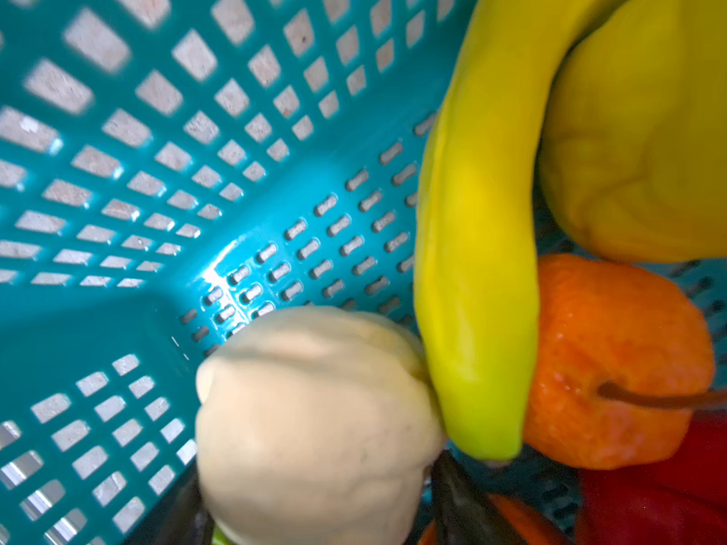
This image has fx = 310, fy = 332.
Q: Do you think the surface at (104, 110) or the surface at (568, 224) is closer to the camera?
A: The surface at (104, 110), by the look of it.
Q: How far off is the surface at (361, 437) from whoever took this picture?
A: The surface at (361, 437) sits about 2.7 inches away.
Q: What distance is there between the surface at (568, 224) and the surface at (477, 259)?
A: I get 2.1 inches.
